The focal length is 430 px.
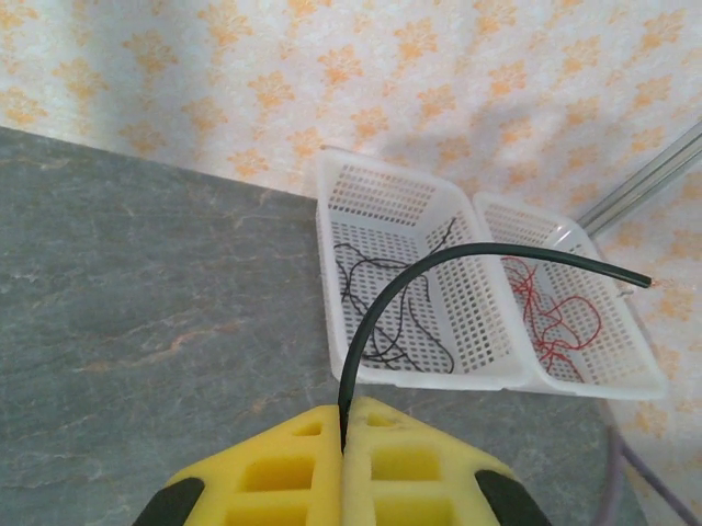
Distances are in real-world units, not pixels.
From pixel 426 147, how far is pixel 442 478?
2.067 ft

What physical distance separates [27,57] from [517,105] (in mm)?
614

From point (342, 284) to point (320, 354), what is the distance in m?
0.115

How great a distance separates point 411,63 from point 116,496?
564mm

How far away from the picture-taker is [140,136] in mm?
579

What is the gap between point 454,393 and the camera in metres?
0.592

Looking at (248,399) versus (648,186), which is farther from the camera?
(648,186)

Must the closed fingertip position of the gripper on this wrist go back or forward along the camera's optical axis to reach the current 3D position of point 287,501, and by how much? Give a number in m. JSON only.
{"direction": "back", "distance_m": 0.035}

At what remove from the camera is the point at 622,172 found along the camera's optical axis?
0.735 m

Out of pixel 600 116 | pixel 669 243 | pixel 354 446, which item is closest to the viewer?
pixel 354 446

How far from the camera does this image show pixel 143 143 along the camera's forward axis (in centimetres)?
58.9

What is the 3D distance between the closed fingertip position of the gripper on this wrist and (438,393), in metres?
0.522

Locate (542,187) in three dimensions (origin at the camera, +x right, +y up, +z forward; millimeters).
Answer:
(343, 133, 749)

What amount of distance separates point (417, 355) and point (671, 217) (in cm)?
49.2

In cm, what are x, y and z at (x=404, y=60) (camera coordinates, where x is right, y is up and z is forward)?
(7.3, 25.4, 53.7)

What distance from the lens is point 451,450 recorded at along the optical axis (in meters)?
0.068

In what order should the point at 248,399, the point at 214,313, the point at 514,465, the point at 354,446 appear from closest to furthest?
the point at 354,446
the point at 248,399
the point at 214,313
the point at 514,465

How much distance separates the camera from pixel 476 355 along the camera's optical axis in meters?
0.589

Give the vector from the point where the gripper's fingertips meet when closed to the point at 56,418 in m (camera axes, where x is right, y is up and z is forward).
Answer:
(-0.265, -0.106, 0.297)

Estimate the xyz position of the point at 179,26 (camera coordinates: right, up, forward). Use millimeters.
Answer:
(-185, 264, 476)

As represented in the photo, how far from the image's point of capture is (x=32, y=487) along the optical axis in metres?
0.356

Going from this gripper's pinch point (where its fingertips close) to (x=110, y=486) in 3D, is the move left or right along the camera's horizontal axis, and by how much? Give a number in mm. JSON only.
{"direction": "left", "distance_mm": 209}

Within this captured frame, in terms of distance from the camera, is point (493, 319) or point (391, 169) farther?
point (391, 169)

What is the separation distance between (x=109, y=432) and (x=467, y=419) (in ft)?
1.400

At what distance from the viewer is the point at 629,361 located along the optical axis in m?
0.669

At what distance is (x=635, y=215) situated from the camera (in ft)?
2.483

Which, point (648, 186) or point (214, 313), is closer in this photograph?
point (214, 313)
